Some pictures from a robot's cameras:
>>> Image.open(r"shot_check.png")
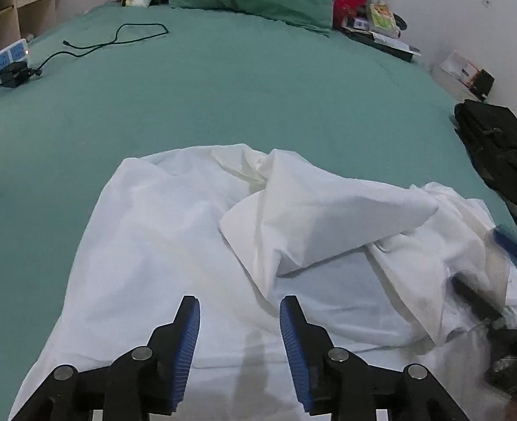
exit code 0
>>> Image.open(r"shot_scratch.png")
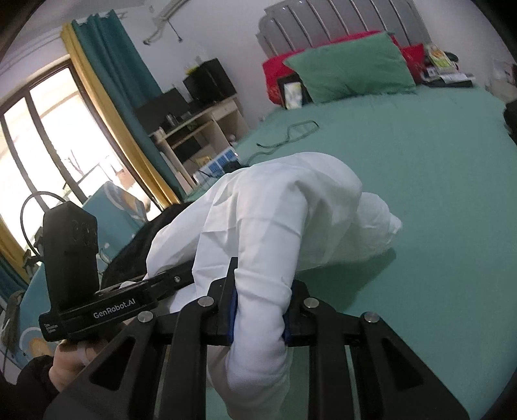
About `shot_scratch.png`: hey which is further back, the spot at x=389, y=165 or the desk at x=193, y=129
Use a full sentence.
Of the spot at x=389, y=165 and the desk at x=193, y=129, the one farther from the camera is the desk at x=193, y=129.
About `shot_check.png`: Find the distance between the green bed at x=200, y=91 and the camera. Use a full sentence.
The range from the camera to the green bed at x=200, y=91 is 33.5 centimeters.
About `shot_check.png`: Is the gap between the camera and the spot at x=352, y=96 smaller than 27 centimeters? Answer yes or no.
no
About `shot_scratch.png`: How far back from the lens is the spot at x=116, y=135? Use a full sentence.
Looking through the camera, the spot at x=116, y=135 is about 117.4 centimeters away.
